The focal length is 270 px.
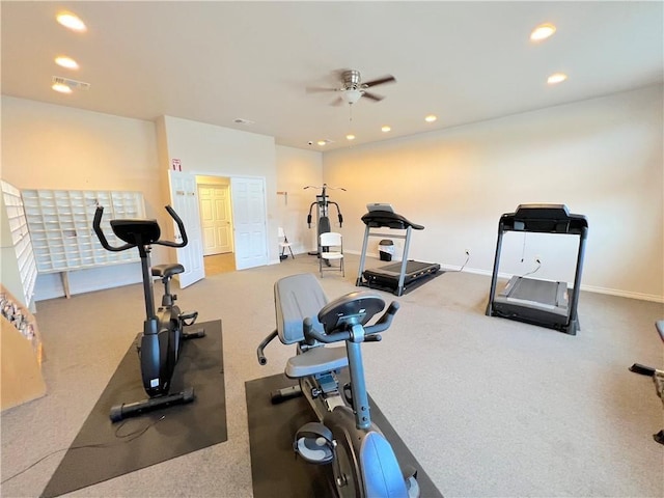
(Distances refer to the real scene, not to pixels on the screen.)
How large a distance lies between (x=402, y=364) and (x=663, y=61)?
430cm

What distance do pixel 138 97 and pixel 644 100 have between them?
22.5 ft

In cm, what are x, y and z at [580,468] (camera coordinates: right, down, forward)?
(135, 119, 149)

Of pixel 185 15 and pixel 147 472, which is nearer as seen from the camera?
pixel 147 472

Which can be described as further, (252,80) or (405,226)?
(405,226)

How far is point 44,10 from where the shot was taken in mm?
2105

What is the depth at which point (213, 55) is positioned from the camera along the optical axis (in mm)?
2721

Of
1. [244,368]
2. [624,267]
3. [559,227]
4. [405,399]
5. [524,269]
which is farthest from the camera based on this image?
[524,269]

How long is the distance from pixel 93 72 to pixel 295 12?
255cm

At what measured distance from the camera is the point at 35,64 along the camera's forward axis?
9.52 feet

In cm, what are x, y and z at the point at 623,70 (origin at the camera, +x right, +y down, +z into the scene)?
(333, -205, 315)

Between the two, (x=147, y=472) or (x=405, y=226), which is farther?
(x=405, y=226)

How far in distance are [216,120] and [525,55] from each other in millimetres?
4548

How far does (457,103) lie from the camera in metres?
4.13

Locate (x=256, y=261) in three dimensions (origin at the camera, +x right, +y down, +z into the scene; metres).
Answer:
(-1.74, 0.30, 6.35)

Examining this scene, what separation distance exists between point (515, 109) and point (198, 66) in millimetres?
4659

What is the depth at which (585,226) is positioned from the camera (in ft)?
9.72

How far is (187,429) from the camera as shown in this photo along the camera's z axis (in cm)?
180

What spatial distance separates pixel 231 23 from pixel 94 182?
3848 millimetres

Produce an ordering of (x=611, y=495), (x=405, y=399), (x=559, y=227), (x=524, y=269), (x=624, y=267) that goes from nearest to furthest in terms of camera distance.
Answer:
(x=611, y=495), (x=405, y=399), (x=559, y=227), (x=624, y=267), (x=524, y=269)

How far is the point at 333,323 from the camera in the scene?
41.6 inches

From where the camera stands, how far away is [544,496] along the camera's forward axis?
4.43 ft

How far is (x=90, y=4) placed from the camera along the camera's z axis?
2.04 meters
